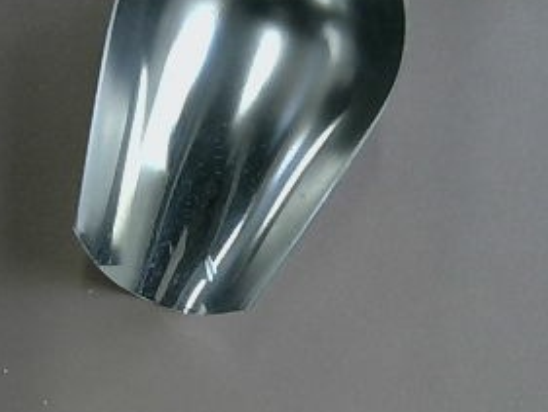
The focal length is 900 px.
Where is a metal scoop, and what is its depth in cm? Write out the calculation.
Location: (256, 38)
Opposite edges: (103, 55), (379, 110)
Size in pixels = sqrt((379 - 103)**2 + (110 - 55)**2) = 281 px
Real size ~ 9.3 cm
Distance from the camera = focal length * real size / size in pixels = 900 * 9.3 / 281 = 29.8 cm
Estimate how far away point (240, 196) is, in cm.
31.2
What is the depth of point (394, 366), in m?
0.34
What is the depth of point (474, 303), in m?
0.34
